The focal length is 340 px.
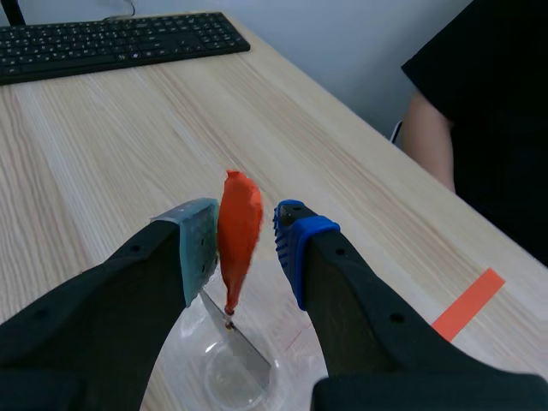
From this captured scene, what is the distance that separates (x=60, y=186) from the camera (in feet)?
1.092

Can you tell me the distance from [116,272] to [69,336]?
0.65 inches

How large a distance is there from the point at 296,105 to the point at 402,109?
1.360 feet

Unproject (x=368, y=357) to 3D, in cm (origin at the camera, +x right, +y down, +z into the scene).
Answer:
(1.7, 2.9, 6.4)

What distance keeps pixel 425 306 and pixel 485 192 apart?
1.008 ft

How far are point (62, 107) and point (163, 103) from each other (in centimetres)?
12.1

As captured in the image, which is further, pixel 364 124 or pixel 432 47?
pixel 432 47

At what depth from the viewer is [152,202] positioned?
34.1 centimetres

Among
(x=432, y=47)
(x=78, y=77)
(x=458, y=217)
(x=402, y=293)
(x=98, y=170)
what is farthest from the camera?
(x=432, y=47)

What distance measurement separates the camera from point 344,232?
0.361 m

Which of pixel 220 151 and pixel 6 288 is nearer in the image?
pixel 6 288

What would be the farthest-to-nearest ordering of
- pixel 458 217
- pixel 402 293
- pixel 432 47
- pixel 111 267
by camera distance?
pixel 432 47
pixel 458 217
pixel 402 293
pixel 111 267

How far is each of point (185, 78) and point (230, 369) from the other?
0.406 meters

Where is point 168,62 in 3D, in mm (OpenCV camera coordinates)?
(-171, -217, 512)

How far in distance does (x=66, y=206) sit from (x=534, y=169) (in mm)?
601

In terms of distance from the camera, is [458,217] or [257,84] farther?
[257,84]

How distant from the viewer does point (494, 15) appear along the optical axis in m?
0.476

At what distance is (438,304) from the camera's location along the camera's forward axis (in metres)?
0.323

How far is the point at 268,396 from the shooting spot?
0.246 meters

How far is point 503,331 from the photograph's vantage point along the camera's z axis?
0.316m

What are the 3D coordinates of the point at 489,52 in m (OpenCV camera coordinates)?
(0.316, -0.227, 0.496)

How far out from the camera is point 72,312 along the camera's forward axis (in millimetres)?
61

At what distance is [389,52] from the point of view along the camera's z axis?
711 millimetres
